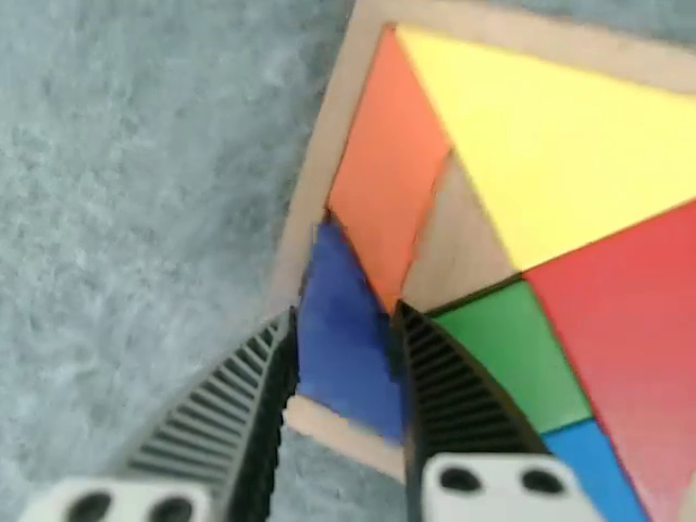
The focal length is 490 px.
the spot at pixel <568, 327> distance from viewpoint - 122mm
the spot at pixel <486, 125> depth value - 125mm
more remote of the spot at pixel <232, 421> and the spot at pixel <562, 319> - the spot at pixel <562, 319>
the spot at pixel <98, 83> camera range - 164mm
the spot at pixel <98, 83> ↔ the spot at pixel <232, 421> distance - 132mm
the spot at pixel <71, 411> camera distance - 173mm
camera depth of the spot at pixel <239, 82> - 152mm
